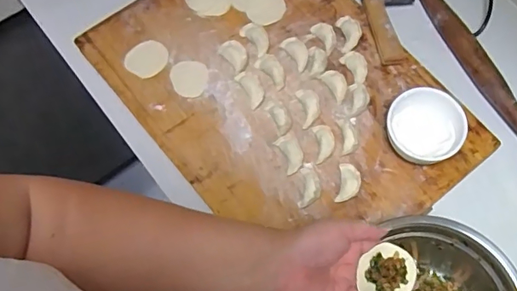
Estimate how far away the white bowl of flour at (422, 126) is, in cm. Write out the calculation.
Edge pixels: (385, 126), (468, 126)
Real size ≈ 10.5 cm
Size in the image = 468 − 385 = 83 px
Focal length ≈ 480 px
Distance = focal length × real size / size in the image = 480 × 10.5 / 83 = 60.7 cm
